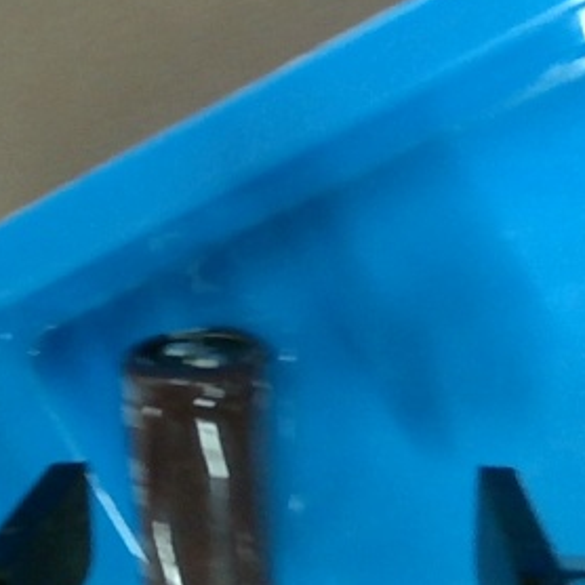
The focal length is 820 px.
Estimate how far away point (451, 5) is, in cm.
12.2
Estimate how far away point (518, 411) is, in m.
0.162
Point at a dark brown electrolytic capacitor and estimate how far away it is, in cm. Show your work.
Pixel: (192, 381)
Edges: (137, 493), (259, 491)
Size in pixels = sqrt((259 - 137)^2 + (493 - 491)^2) = 122 px
True size: about 2.1 cm
Distance from the camera = focal length * true size / size in pixels = 820 * 2.1 / 122 = 14.1 cm
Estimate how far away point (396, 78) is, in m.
0.125
